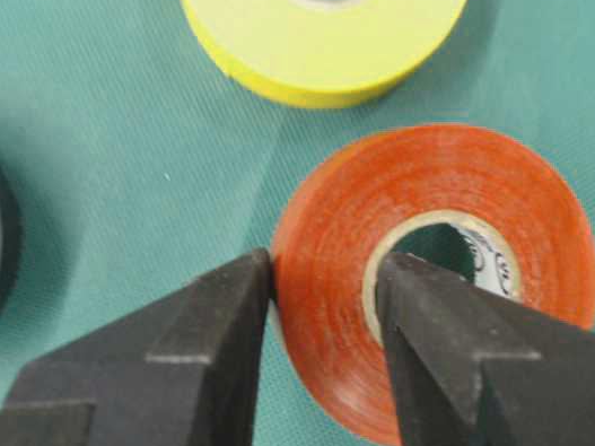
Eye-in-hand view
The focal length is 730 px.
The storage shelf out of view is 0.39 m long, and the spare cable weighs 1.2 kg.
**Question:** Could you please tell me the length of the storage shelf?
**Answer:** 0.39 m

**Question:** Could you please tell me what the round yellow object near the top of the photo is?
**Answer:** It appears to be a roll of yellow tape.

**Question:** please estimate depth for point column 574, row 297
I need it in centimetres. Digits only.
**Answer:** 15.9

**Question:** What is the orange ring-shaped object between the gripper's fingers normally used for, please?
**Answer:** It is normally used for sticking, sealing or marking things.

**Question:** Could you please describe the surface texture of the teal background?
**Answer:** Finely woven, fabric-like

